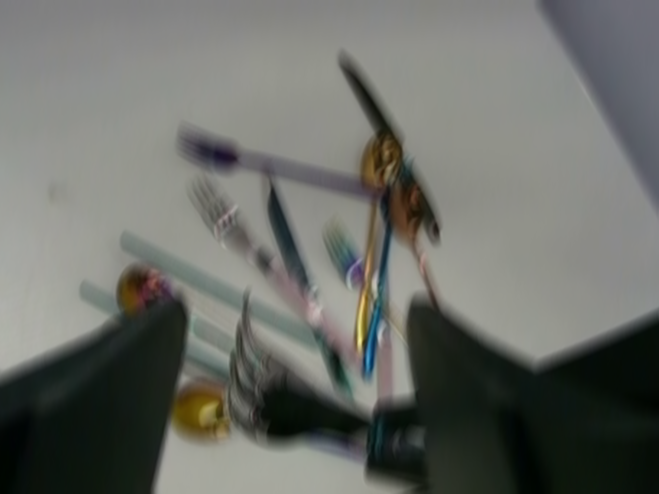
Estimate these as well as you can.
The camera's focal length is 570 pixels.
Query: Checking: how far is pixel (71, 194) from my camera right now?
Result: 0.459 m
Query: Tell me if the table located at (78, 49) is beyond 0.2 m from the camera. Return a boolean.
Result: True
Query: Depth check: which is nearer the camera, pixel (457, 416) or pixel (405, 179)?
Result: Pixel (457, 416)
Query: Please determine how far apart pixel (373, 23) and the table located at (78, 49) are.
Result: 0.306 m
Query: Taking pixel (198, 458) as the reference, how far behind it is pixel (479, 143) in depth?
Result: 0.185 m
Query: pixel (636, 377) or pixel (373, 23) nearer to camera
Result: Pixel (636, 377)
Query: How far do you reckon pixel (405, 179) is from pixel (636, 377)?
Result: 0.424 m
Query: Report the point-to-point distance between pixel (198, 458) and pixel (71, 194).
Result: 0.236 m
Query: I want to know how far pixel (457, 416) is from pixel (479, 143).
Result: 0.555 m
